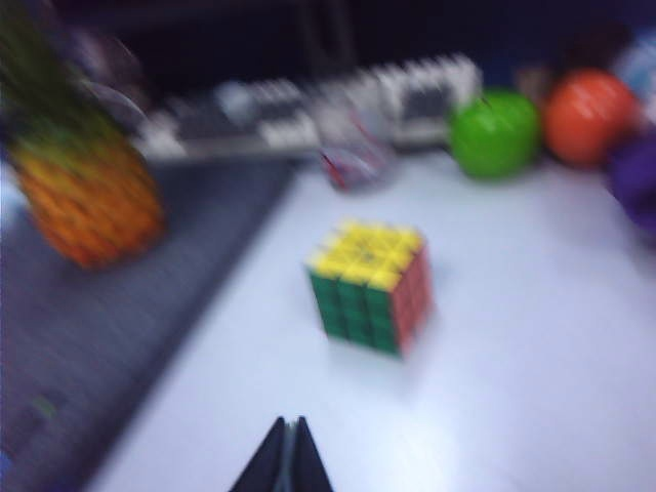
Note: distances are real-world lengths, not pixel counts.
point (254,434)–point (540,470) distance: 14.9 cm
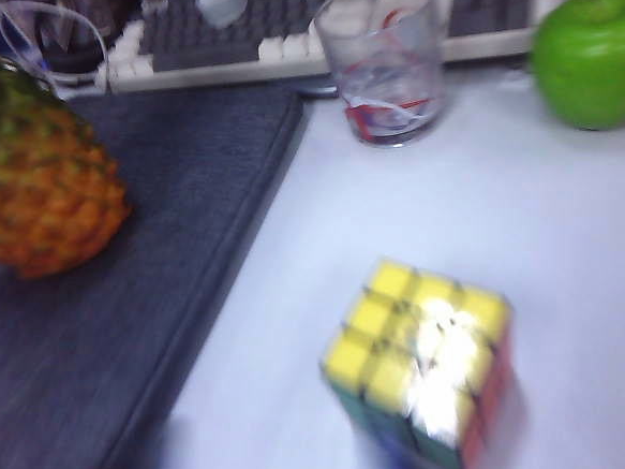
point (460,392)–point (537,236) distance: 13.3 cm
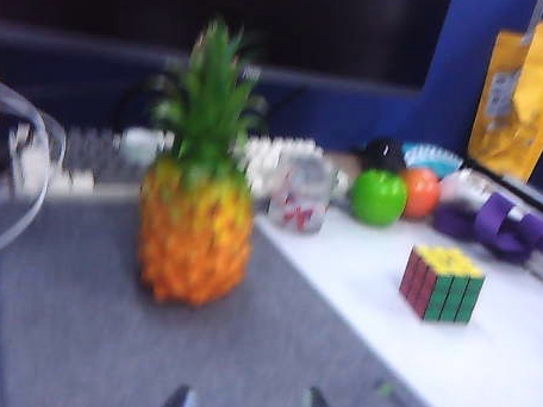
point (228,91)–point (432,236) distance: 46.6 cm
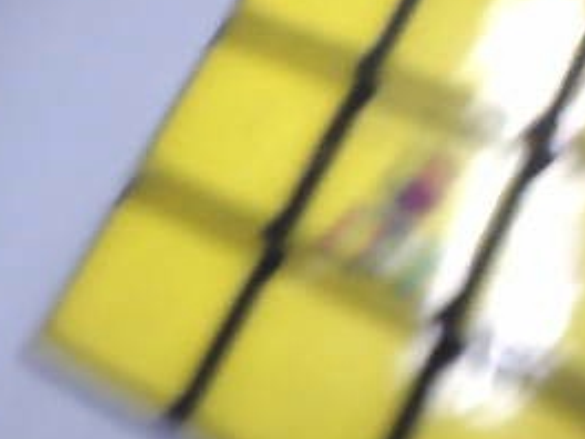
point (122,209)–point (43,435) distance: 7.1 cm
